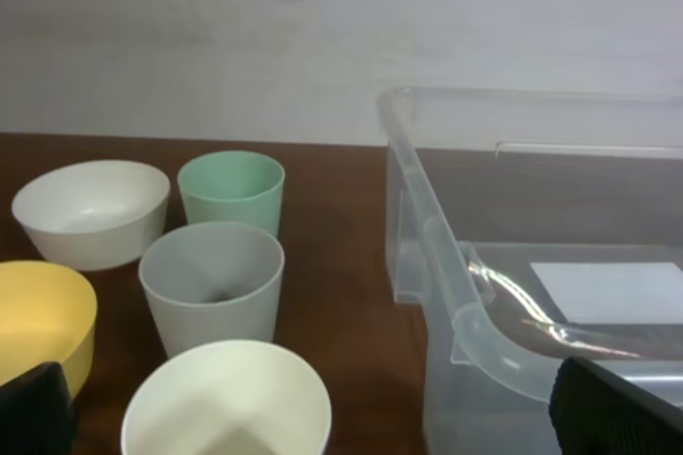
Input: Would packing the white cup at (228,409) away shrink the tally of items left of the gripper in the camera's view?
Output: yes
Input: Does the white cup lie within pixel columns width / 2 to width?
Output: no
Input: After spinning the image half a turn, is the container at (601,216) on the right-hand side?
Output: no
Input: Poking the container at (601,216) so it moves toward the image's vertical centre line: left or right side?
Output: right
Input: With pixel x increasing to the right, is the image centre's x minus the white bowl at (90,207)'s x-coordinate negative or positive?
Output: positive
